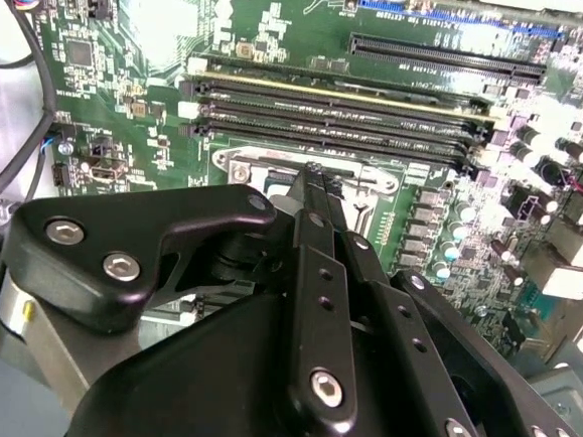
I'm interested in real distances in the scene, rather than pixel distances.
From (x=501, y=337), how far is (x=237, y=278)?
0.237 meters

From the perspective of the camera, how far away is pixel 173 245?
88mm

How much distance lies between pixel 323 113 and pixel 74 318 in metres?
0.161

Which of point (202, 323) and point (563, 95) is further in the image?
point (563, 95)

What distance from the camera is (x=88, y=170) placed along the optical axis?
0.214 m

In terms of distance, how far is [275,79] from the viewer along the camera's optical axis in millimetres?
185

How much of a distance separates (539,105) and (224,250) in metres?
0.181

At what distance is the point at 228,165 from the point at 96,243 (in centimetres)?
15.0

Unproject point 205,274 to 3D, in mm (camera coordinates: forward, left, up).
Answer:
(105, 23, -15)

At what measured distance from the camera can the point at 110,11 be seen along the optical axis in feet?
0.610

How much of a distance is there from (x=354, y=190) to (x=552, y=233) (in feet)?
0.377

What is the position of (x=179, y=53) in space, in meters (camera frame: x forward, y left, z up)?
(0.194, 0.055, 0.081)

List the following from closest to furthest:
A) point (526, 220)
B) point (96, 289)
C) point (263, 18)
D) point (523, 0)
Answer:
1. point (96, 289)
2. point (523, 0)
3. point (263, 18)
4. point (526, 220)

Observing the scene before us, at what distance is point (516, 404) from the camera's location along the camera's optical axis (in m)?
0.083

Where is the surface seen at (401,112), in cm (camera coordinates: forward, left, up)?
(20.1, -5.5, 5.3)

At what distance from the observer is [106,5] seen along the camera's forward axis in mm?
185

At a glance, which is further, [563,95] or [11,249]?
[563,95]

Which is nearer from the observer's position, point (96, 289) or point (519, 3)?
point (96, 289)

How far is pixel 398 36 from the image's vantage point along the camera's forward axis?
186 mm

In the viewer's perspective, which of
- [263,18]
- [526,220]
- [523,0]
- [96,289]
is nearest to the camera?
[96,289]

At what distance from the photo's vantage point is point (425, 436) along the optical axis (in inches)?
2.50

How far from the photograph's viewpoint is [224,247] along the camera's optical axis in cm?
10.5

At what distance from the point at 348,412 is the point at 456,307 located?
0.224 meters
